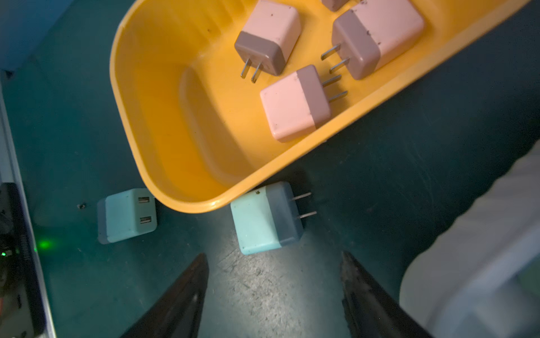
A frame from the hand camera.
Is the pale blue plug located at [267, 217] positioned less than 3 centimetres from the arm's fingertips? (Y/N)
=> N.
